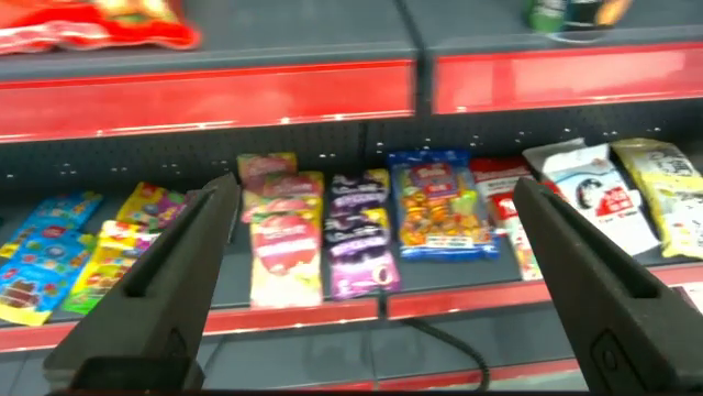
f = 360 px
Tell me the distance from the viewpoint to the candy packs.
635 mm
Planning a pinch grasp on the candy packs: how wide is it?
114 mm
